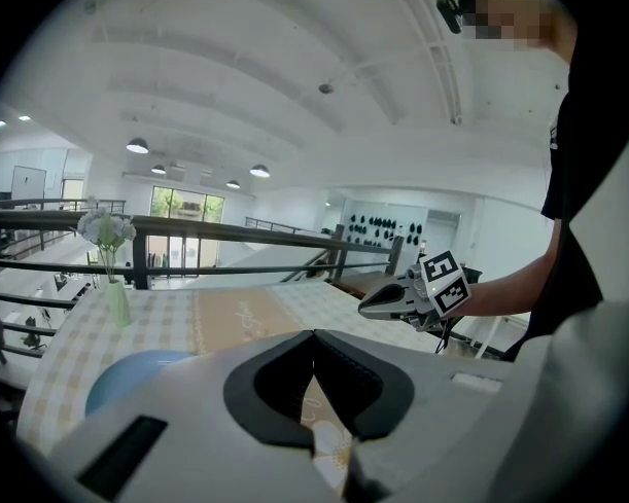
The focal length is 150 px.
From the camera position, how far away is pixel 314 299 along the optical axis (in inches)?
28.91

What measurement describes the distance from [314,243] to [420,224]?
12.540 ft

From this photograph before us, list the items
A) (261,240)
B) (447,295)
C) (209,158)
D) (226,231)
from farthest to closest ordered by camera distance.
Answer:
(209,158)
(261,240)
(226,231)
(447,295)

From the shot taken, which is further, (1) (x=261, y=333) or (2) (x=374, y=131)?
(2) (x=374, y=131)

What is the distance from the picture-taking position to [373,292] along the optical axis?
0.301 metres

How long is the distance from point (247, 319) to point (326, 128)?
4018 millimetres

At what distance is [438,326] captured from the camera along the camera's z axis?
23.8cm

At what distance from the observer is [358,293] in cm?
105.2

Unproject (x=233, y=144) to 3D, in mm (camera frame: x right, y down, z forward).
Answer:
(-2228, -2949, 3506)

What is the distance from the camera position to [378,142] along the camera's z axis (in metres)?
2.719

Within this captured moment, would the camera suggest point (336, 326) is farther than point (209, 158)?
No

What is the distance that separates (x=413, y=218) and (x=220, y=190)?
19.978ft

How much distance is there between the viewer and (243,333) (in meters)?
0.403

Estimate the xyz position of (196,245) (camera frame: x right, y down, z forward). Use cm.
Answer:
(-367.2, -19.7, 416.3)

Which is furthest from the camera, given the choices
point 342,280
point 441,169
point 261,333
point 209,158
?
point 209,158

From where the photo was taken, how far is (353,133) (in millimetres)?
3025

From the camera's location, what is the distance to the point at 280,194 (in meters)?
4.791

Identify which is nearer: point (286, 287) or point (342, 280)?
point (286, 287)

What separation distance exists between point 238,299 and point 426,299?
0.617 meters

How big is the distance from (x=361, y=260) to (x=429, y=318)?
3.973m

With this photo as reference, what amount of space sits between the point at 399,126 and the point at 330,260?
3.198 meters

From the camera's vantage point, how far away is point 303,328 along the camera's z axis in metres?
0.496

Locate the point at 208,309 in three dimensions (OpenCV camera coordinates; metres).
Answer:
(-0.367, 0.199, 0.460)
